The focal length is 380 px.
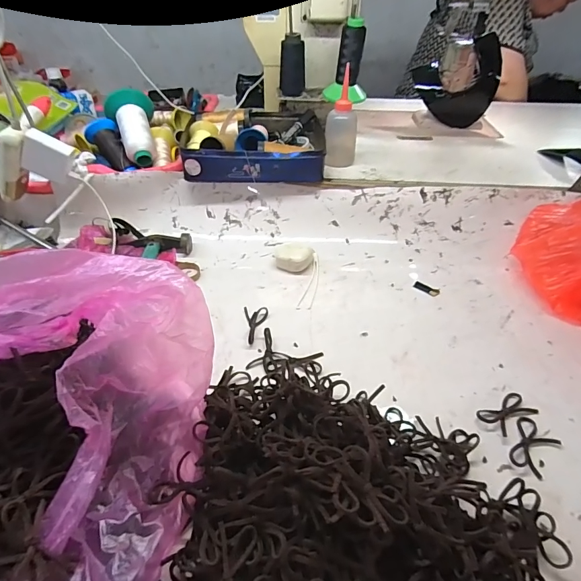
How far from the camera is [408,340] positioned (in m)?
0.541

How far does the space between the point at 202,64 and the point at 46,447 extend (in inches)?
77.78

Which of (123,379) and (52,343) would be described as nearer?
(123,379)

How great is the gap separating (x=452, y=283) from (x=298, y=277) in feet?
0.848

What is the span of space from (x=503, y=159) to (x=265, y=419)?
0.723m

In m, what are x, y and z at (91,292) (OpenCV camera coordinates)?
(-0.161, 0.002, 0.309)

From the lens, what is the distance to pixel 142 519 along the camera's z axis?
0.317m

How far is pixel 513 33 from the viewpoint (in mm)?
1016

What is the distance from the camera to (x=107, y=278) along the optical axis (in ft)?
0.998

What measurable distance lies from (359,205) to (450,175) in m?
0.185

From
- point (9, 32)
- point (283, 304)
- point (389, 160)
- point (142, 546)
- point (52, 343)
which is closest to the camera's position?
point (142, 546)

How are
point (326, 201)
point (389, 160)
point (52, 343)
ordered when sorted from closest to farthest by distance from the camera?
point (52, 343)
point (326, 201)
point (389, 160)

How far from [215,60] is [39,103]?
1349 millimetres

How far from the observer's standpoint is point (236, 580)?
12.22 inches

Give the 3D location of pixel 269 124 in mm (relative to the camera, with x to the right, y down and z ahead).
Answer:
(-46, -361, 833)

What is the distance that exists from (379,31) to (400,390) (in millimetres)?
1773

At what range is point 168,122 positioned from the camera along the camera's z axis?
87.4 cm

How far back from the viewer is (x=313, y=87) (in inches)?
32.53

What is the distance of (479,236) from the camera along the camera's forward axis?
0.699 metres

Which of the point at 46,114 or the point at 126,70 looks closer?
the point at 46,114

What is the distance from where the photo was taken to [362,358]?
1.693 ft

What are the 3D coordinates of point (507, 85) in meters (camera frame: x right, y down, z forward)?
(0.600, -0.568, 1.057)

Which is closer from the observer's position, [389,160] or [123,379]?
[123,379]
